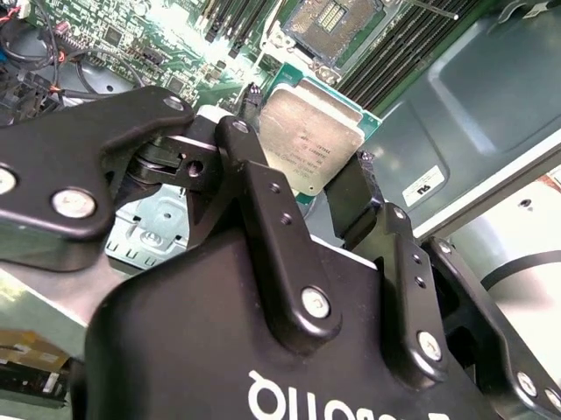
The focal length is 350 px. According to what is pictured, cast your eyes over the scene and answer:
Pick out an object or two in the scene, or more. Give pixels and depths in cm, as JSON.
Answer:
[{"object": "cpu", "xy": [306, 139], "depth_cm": 14.9}]

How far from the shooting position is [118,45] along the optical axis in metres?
0.280

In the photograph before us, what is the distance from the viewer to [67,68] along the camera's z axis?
0.296m

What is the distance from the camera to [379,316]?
0.283 feet

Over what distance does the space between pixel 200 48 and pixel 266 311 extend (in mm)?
267

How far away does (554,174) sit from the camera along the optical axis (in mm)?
390

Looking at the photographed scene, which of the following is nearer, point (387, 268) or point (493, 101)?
point (387, 268)

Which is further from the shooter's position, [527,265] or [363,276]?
[527,265]

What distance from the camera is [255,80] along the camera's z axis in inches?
11.74

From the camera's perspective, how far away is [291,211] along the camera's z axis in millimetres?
89

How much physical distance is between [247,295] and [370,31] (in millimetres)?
263

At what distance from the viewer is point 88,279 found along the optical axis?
6.6 centimetres

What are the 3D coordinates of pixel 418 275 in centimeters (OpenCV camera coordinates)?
(3.9, 1.8, 9.6)

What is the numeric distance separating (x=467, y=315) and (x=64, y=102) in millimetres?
320

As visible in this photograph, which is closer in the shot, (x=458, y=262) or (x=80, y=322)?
(x=80, y=322)

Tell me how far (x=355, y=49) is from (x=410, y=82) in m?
0.058

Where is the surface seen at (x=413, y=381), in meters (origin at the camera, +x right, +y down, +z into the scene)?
(0.028, 0.036, 0.072)

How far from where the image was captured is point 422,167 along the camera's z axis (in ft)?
0.794
